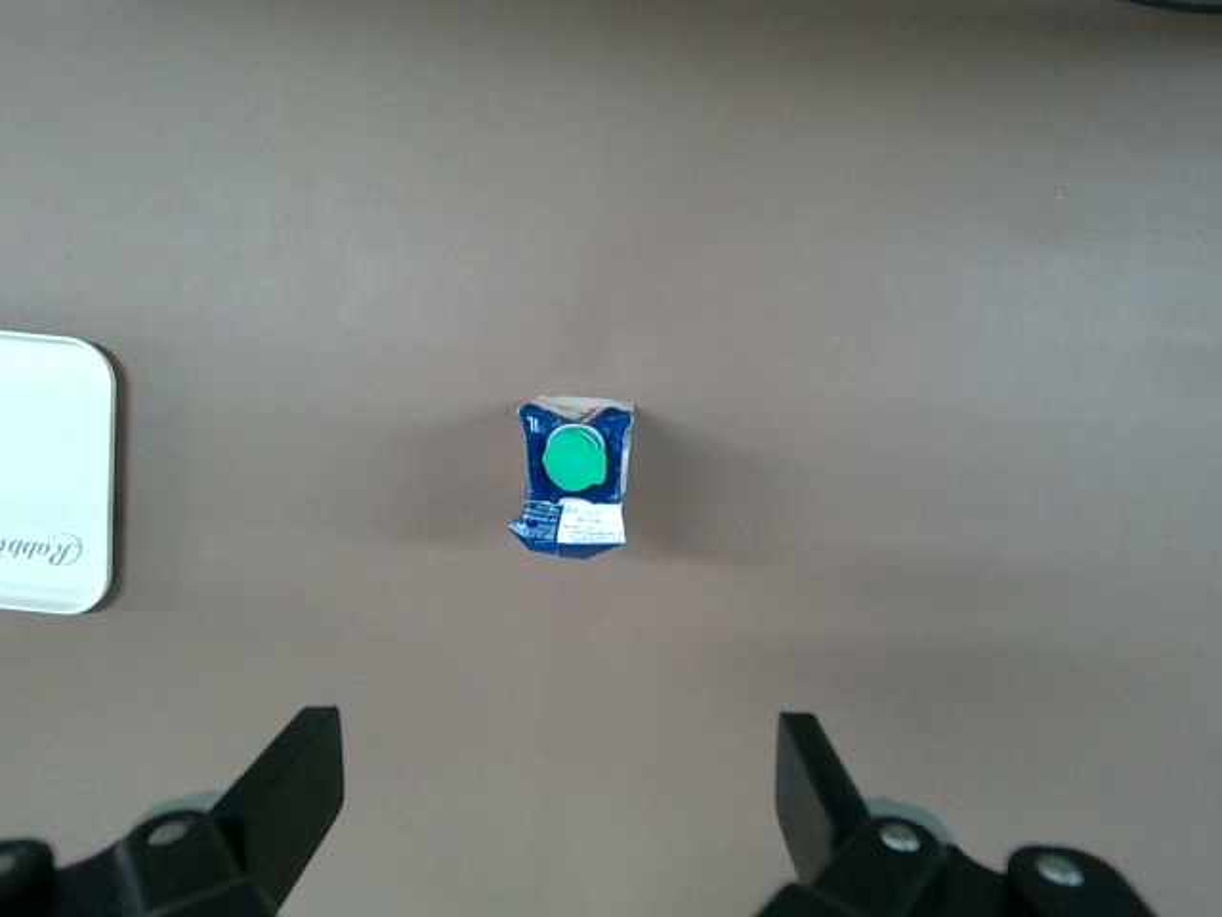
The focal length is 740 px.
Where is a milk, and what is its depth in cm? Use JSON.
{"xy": [568, 476], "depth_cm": 38.0}
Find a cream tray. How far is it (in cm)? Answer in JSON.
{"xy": [46, 469], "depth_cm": 57.8}
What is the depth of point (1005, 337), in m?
0.565
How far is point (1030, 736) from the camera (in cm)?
60.1
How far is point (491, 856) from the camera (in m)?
0.619
